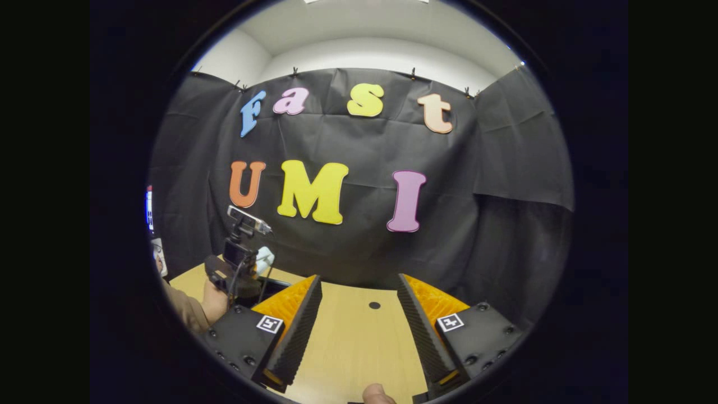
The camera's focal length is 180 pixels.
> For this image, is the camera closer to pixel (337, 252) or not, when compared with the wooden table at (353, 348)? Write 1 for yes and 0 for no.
0
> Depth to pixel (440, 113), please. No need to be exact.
80 cm
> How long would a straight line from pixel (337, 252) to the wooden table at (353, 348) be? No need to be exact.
54 cm
